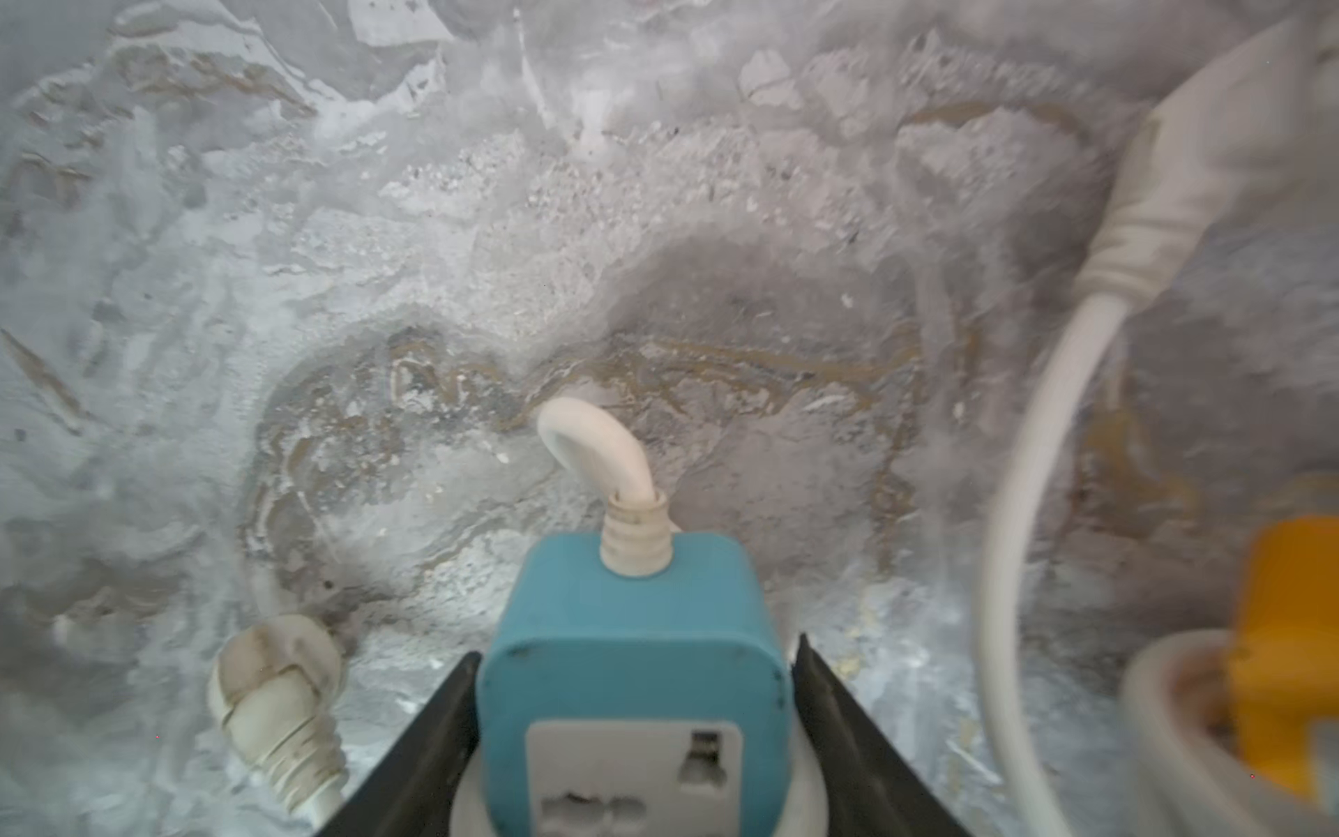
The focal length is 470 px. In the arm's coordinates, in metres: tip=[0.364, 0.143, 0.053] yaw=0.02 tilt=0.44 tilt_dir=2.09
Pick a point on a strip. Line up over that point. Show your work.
Strip: at (630, 637)
Going straight down, the gripper lands at: (645, 679)
Offset right in the picture ≈ 0.003 m
Offset up in the picture ≈ 0.022 m
Picture right, in the arm's axes = (cos(yaw), sin(yaw)) = (cos(0.02), sin(0.02)) = (1.000, 0.020)
Picture up, in the arm's axes = (-sin(yaw), cos(yaw)) = (-0.020, 1.000)
Move = offset right × picture right + offset up × picture up = 0.003 × (1.000, 0.020) + 0.022 × (-0.020, 1.000) = (0.003, 0.022) m
Target = tip + move = (0.364, 0.143) + (0.003, 0.022) = (0.367, 0.165) m
Length of the move = √(0.003² + 0.022²) = 0.022 m
Already lined up (within 0.02 m)? 0.022 ≥ 0.02, so no
